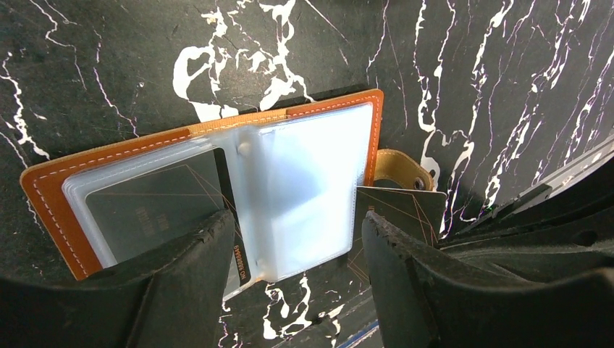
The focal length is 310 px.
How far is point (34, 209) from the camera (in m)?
0.11
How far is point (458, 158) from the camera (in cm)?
25.3
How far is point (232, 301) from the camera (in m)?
0.19
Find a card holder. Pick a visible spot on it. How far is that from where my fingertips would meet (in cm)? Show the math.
Where the fingertips would meet: pixel (296, 214), depth ~ 14.9 cm
Card holder: pixel (299, 150), depth ~ 14.8 cm
Forward = object depth - fingertip depth = 14.8 - 14.9 = -0.1 cm
Right of the fingertips ~ 0.1 cm
Down from the fingertips ~ -3.0 cm
Straight-line distance = sqrt(forward**2 + right**2 + down**2) = sqrt((-0.1)**2 + 0.1**2 + (-3.0)**2) = 3.0 cm
